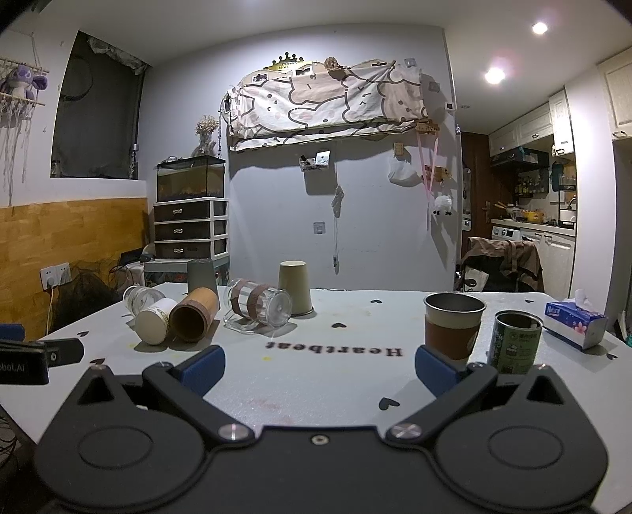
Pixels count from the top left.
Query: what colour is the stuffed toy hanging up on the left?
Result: purple
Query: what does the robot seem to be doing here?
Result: it looks like it's about to handle or tidy the cups on the table, some of which are lying on their sides.
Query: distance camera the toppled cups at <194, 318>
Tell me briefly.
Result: 494 mm from the camera.
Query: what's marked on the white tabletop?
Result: it has the word "heartbeat", which looks upside down from here, and some small dark hearts.
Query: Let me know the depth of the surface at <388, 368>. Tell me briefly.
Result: It's about 385 mm away.
